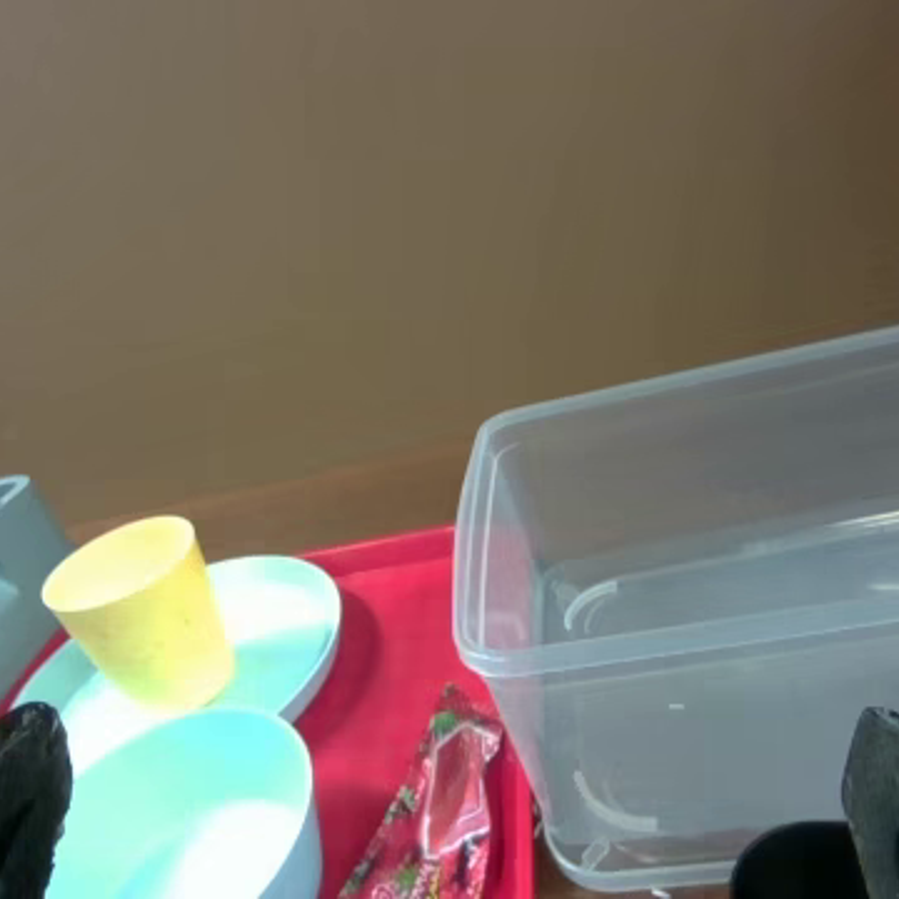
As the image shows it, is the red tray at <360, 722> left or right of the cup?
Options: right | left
right
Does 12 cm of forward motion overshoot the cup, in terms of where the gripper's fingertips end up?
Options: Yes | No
No
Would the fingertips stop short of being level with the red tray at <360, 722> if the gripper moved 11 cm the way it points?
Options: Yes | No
Yes
